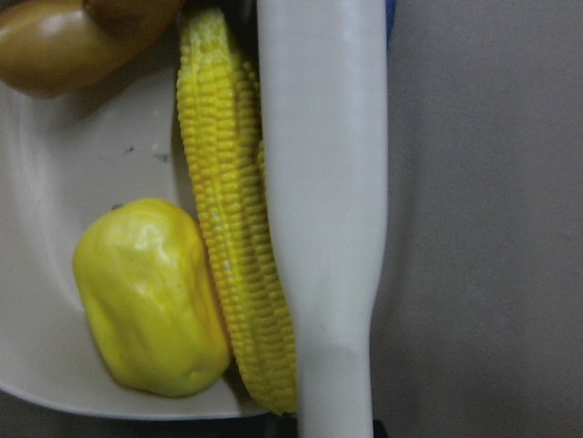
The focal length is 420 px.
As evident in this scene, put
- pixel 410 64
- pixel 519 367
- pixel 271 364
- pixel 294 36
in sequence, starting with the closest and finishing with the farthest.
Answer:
1. pixel 294 36
2. pixel 271 364
3. pixel 410 64
4. pixel 519 367

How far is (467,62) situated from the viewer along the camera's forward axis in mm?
206

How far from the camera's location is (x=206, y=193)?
0.576 feet

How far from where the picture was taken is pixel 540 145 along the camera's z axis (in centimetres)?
21.1

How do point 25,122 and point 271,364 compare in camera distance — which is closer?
point 271,364

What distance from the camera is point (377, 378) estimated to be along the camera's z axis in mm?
235

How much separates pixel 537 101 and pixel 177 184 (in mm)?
185

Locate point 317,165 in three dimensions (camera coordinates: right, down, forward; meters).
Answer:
(0.007, -0.015, 0.124)

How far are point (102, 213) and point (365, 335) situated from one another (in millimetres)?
158

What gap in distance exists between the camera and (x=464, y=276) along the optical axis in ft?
0.735

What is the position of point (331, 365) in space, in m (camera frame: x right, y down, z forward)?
(0.012, 0.044, 0.127)

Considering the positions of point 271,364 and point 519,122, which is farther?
point 519,122

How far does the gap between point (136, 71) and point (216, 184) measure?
0.083 meters

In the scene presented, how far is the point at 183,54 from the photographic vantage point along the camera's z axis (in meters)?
0.177

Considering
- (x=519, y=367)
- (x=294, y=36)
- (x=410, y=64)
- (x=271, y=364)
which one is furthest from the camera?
(x=519, y=367)

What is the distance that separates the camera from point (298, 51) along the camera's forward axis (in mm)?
122

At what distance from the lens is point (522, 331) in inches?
8.94

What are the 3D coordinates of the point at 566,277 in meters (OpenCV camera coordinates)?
(0.144, 0.032, 0.221)

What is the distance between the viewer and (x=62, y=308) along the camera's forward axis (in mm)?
225

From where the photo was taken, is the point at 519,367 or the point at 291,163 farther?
the point at 519,367

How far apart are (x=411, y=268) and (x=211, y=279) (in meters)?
0.106

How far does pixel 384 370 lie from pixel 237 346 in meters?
0.098

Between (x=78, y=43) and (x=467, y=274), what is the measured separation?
214 mm
